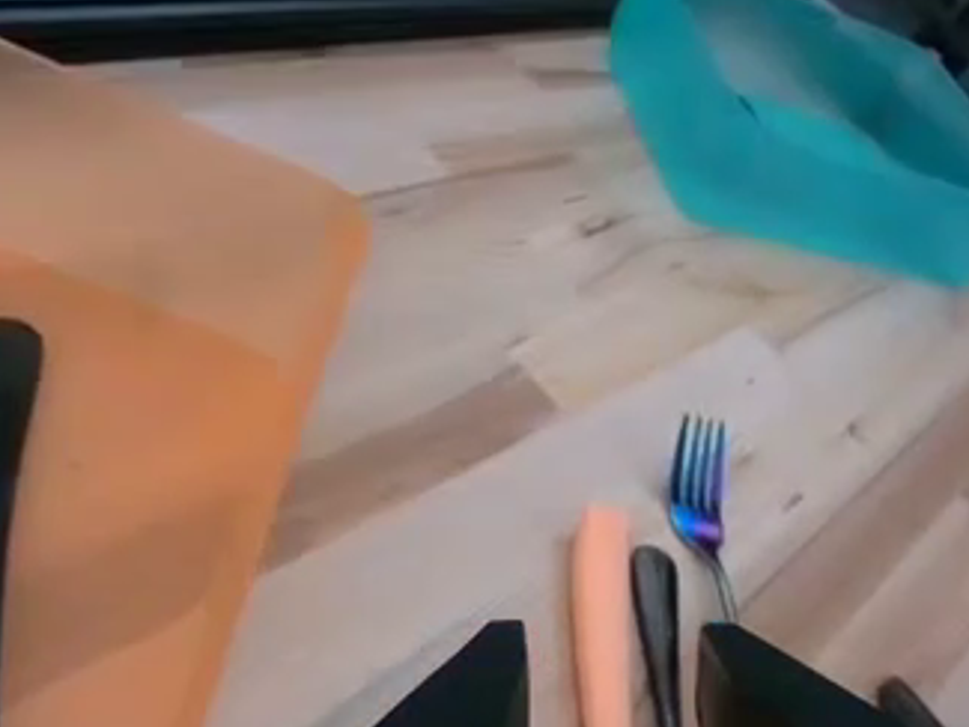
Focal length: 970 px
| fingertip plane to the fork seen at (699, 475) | 27 cm |
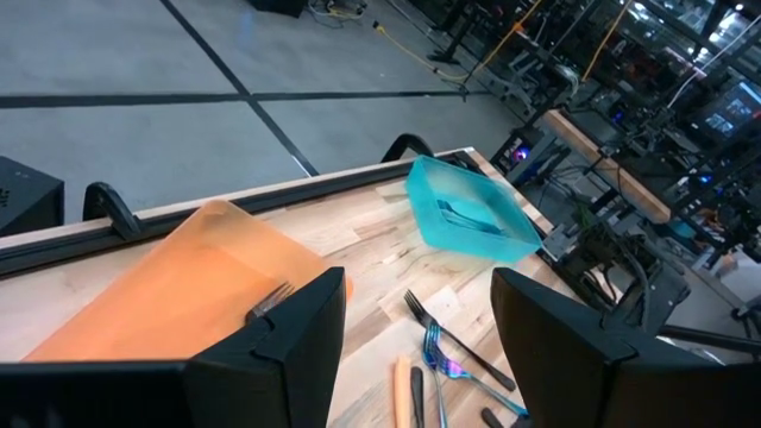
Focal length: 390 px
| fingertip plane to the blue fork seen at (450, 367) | 32 cm |
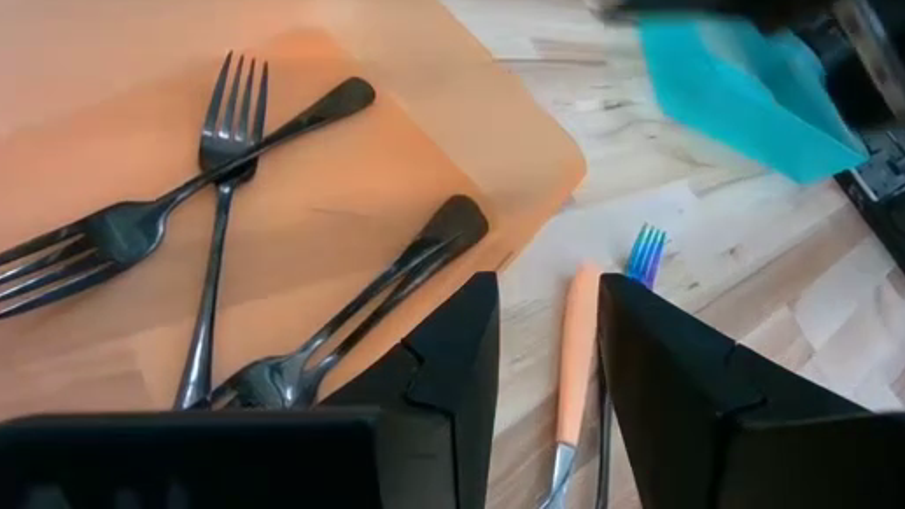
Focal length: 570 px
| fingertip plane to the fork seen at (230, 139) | 16 cm |
